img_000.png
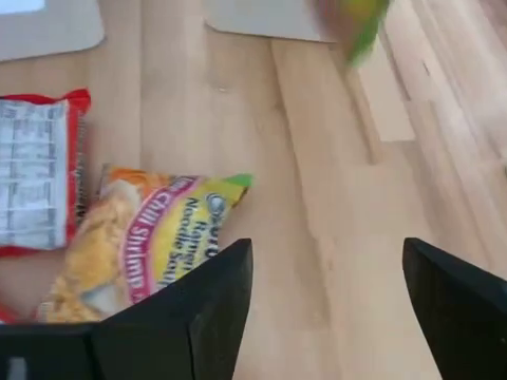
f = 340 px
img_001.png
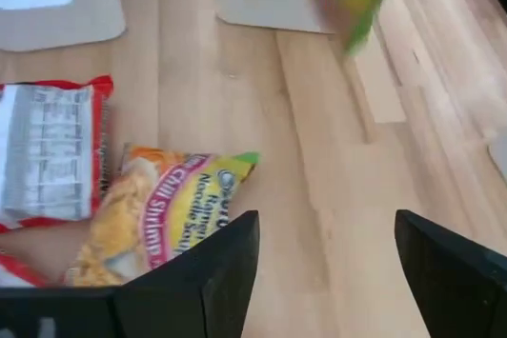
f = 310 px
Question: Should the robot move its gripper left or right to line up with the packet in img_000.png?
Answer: Left.

